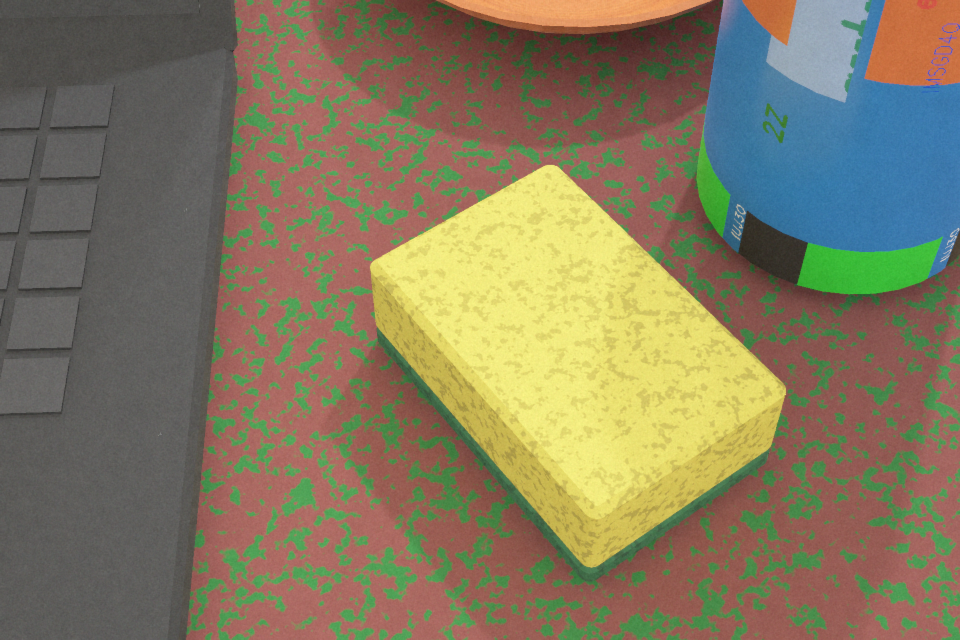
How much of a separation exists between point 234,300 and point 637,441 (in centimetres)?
12.3

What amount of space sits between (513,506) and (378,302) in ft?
0.197

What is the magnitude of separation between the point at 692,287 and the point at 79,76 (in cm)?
18.4

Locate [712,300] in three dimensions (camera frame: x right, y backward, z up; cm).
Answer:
(6.1, -39.2, 0.5)

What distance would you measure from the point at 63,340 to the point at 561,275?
0.124m

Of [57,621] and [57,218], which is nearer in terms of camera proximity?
[57,621]

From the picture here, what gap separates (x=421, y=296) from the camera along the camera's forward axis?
1.159 ft

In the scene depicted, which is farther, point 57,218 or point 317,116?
point 317,116

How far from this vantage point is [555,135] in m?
0.429

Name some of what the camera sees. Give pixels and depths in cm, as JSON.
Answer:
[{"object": "sponge", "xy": [574, 368], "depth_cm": 34.0}]

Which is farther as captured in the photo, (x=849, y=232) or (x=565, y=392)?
(x=849, y=232)

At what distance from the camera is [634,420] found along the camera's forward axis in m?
0.332

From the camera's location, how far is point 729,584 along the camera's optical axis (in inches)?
13.50

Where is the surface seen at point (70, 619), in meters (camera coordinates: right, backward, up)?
(-0.089, -0.326, -0.065)

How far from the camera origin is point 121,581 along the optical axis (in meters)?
0.331

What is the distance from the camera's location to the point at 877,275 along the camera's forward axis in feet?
1.246

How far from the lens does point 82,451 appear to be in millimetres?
352

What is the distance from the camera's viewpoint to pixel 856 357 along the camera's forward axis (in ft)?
1.250
